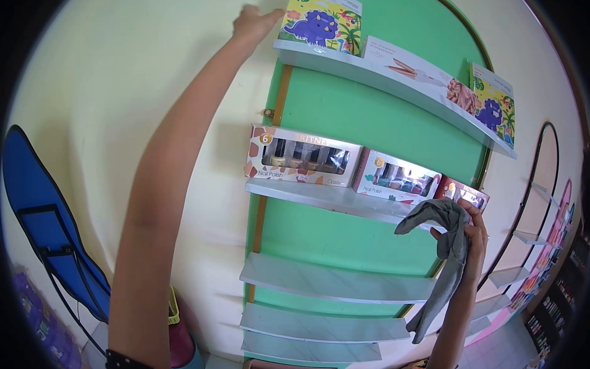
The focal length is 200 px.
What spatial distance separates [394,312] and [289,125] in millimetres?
760

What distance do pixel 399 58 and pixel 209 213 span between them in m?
0.563

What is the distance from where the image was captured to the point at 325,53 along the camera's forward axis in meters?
0.240

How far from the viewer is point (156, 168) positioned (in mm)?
144

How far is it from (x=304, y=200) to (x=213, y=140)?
0.863 feet

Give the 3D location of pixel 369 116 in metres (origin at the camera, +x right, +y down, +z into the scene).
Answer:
(0.160, -0.150, 0.382)

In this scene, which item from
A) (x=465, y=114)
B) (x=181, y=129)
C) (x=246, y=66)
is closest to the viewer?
(x=181, y=129)

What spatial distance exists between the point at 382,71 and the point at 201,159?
423mm

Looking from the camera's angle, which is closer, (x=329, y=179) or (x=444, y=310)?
(x=444, y=310)

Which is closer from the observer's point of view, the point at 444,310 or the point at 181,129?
the point at 181,129

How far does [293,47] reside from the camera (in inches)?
9.49

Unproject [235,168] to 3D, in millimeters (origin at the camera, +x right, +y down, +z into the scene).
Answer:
(-140, -39, 440)

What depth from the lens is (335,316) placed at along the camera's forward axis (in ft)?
1.810

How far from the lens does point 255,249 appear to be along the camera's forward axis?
48.3 cm

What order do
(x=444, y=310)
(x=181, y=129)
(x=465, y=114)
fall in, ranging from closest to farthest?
(x=181, y=129), (x=444, y=310), (x=465, y=114)

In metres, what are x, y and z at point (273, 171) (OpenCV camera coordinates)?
(-0.038, -0.022, 0.338)

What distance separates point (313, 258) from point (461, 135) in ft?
1.728

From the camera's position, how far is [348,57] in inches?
9.46

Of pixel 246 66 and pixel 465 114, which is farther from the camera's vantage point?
pixel 246 66

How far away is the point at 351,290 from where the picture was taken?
0.404 metres

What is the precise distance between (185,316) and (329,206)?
874 millimetres

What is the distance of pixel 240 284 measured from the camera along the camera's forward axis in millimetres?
550

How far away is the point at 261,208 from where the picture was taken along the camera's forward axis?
1.468 feet
